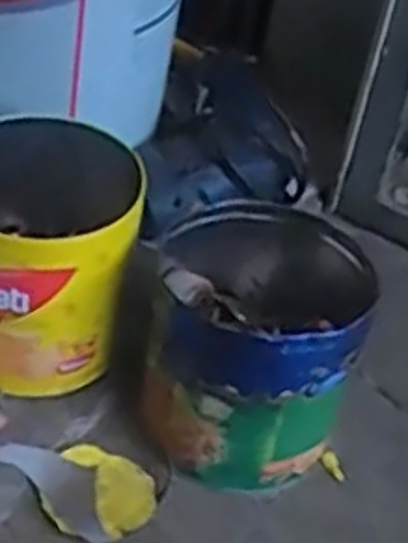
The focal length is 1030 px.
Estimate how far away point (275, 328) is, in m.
0.685
